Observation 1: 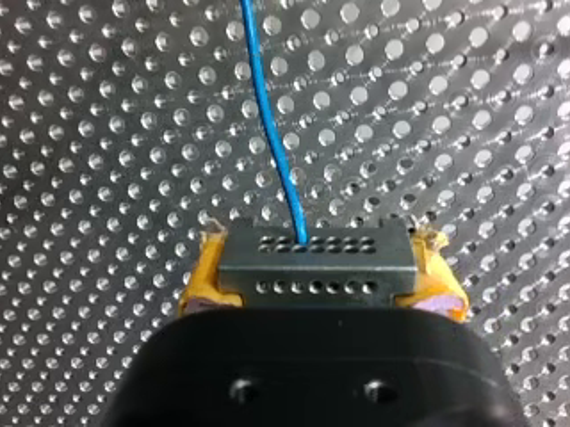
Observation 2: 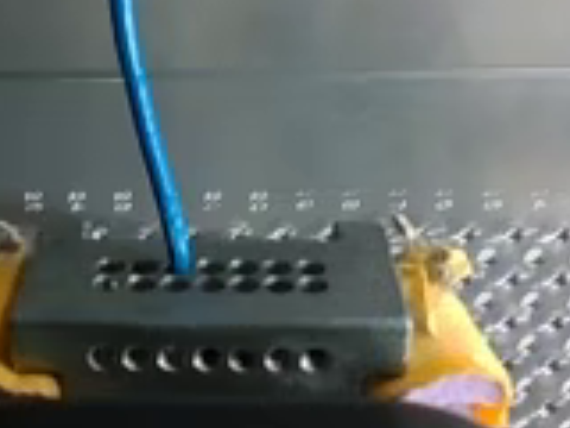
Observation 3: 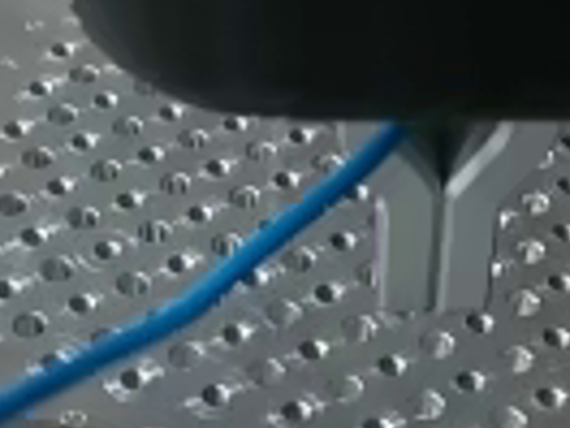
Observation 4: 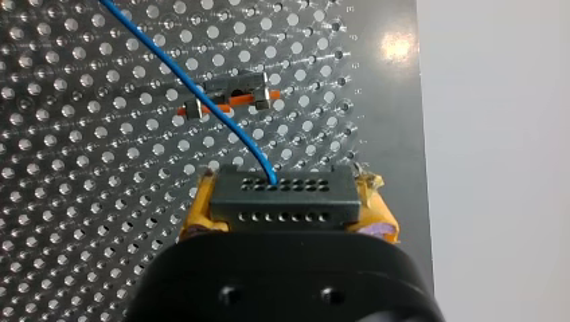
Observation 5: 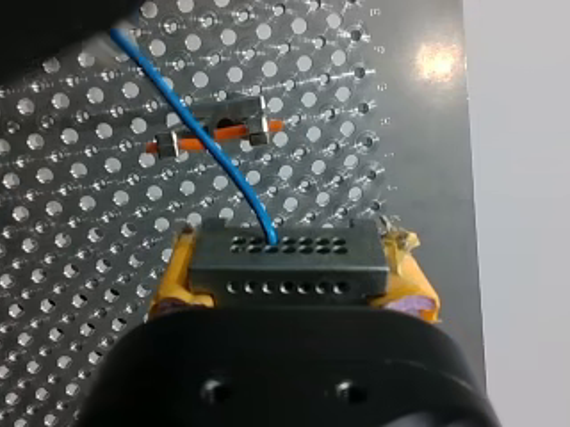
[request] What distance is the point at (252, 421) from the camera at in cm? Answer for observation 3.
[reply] 31.2 cm
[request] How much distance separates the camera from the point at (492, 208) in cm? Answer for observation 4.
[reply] 41.5 cm
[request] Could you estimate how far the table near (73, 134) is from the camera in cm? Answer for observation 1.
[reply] 32.1 cm
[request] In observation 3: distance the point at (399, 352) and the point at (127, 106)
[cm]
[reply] 11.9 cm
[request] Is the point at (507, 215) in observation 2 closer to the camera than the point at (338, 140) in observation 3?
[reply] No
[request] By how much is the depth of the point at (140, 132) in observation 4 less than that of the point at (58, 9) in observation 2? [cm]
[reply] 13.4 cm
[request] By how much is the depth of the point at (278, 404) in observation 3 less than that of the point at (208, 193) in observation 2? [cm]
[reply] 16.0 cm
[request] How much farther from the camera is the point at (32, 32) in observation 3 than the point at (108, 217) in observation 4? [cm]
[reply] 7.9 cm
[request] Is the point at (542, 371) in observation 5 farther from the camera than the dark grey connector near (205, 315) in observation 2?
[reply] Yes
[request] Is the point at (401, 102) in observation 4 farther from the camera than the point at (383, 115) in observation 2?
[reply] No
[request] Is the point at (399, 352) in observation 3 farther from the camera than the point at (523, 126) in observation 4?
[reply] No
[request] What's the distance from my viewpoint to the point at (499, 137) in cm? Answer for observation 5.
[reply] 37.9 cm
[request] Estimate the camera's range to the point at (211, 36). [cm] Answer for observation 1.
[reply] 28.5 cm
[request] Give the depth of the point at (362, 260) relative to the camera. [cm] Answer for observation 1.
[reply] 11.5 cm
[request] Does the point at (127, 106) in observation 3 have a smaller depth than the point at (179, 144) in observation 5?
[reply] No
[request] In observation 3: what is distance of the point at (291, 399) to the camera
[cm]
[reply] 31.8 cm
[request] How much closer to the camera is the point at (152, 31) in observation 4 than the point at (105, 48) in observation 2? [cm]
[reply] 15.2 cm
